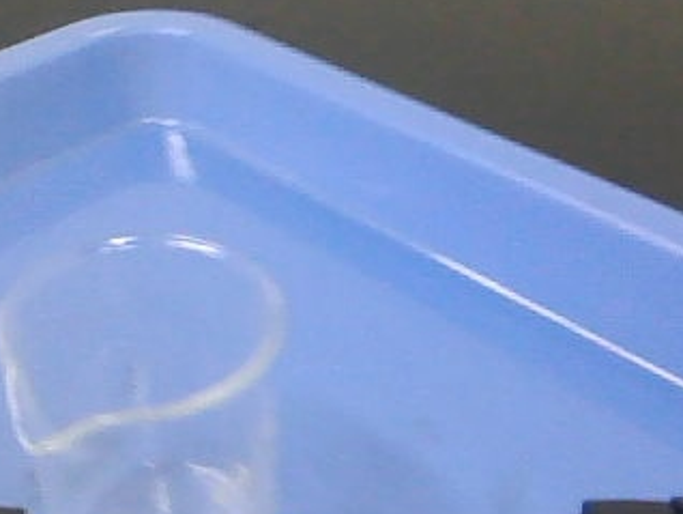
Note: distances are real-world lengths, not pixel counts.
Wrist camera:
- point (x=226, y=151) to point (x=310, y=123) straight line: 3.2 cm.
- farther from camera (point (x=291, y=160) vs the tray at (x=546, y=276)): Point (x=291, y=160).
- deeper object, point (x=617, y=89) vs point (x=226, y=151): Point (x=617, y=89).
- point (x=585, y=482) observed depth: 22.7 cm.
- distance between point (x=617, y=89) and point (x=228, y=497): 22.5 cm.
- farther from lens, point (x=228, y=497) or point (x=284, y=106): Point (x=284, y=106).
